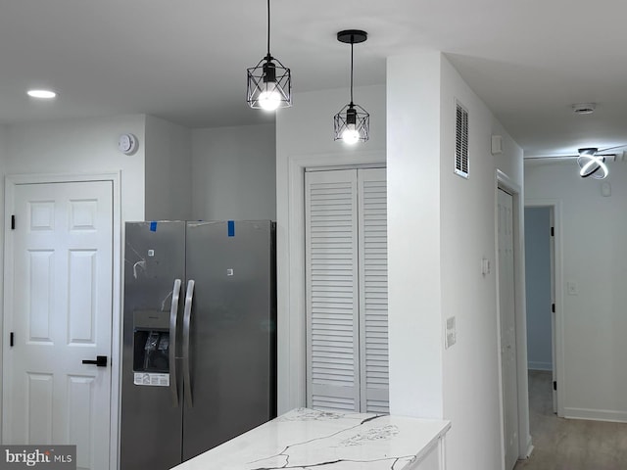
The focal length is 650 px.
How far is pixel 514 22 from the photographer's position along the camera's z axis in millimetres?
2400

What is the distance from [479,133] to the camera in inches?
144

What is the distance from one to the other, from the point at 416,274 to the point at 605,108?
1957 millimetres

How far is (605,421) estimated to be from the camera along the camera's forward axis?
6.15m

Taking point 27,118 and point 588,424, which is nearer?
point 27,118

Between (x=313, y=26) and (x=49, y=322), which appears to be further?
(x=49, y=322)

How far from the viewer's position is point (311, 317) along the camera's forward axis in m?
3.70

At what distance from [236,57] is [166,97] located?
0.94 m

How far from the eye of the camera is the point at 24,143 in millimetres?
4438

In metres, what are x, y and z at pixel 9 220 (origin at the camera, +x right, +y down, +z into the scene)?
(-2.08, -0.10, 4.45)

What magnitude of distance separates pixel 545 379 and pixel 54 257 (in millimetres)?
6313

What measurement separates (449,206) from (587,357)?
411 cm

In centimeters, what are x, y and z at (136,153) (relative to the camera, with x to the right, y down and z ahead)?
(-113, -52, 417)

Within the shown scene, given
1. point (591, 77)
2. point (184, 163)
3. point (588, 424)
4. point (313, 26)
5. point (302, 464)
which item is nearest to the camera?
point (302, 464)

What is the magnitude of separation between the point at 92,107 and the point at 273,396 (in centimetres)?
203

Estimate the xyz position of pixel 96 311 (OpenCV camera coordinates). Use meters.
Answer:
(-1.41, 0.50, 4.23)

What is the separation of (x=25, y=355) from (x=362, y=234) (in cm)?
248

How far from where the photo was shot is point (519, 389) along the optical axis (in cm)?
512

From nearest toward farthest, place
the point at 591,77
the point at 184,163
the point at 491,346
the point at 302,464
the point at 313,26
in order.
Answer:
the point at 302,464 < the point at 313,26 < the point at 591,77 < the point at 491,346 < the point at 184,163

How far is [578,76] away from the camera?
3193 millimetres

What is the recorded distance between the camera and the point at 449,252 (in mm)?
2943

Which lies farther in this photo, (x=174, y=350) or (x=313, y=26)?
(x=174, y=350)

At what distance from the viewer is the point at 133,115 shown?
4.16m
